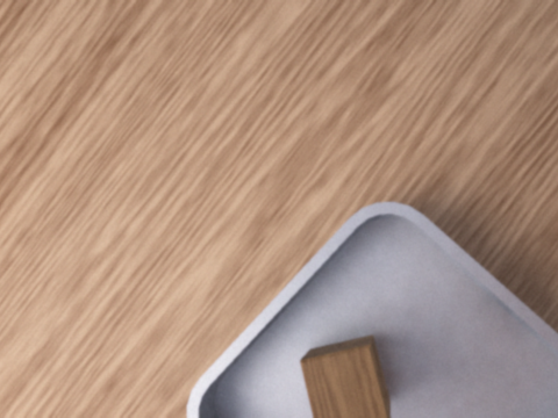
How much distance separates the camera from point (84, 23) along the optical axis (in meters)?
0.288

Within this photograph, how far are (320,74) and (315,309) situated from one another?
120 millimetres

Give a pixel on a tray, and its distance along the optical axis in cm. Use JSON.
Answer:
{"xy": [413, 331], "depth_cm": 22.7}

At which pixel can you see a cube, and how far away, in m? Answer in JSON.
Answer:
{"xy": [345, 380], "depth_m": 0.202}

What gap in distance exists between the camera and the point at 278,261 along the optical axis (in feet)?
0.814

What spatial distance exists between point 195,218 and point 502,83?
16.8cm

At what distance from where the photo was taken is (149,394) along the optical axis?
0.837 ft

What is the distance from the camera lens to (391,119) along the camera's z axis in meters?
0.244

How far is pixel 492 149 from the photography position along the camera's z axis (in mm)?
231

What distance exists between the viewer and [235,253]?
25.3cm

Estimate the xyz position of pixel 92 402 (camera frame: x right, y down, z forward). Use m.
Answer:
(-0.097, 0.101, 0.261)

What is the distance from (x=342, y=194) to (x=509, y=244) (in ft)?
0.271

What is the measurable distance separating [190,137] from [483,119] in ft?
0.492

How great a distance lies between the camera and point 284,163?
0.830 feet

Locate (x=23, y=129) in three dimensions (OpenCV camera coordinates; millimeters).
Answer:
(-145, -45, 288)

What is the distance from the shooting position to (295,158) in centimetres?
25.2
